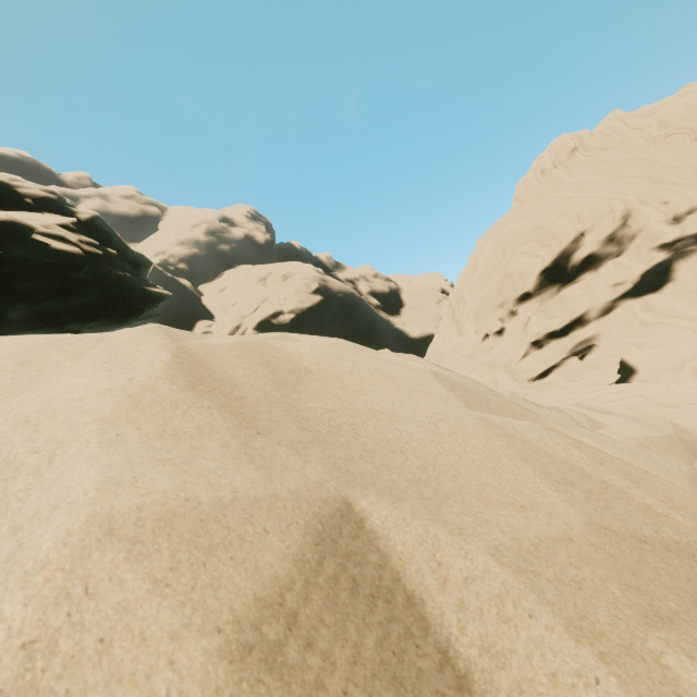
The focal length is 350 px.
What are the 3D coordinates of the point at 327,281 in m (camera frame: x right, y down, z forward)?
(-4.27, -13.45, 70.00)

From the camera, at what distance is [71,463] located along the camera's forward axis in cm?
54

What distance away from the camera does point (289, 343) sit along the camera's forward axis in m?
1.66

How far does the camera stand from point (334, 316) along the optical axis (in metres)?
67.5

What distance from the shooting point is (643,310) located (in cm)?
2644

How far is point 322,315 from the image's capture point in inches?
2571

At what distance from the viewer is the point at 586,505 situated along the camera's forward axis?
2.78 ft

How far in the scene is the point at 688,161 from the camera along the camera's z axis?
30.9 meters

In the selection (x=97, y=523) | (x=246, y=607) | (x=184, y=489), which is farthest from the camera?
(x=184, y=489)

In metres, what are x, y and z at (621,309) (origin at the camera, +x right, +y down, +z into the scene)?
(21.11, -2.99, 26.97)

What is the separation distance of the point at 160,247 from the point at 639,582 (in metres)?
79.8

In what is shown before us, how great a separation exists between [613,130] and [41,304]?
174 ft

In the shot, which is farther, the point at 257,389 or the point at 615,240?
the point at 615,240

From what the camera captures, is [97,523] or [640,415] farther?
[640,415]

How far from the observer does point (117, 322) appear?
12.6 metres

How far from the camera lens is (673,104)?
3372 centimetres

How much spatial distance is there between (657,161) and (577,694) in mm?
45949

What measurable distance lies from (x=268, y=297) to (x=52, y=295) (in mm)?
53229

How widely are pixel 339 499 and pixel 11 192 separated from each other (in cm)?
2001

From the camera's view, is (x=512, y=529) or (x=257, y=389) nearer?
(x=512, y=529)

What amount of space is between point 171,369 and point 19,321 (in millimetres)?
12855

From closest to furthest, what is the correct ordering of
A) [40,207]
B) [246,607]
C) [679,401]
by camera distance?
[246,607] < [40,207] < [679,401]

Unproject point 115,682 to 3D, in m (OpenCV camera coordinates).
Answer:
(-0.21, 0.30, 0.32)
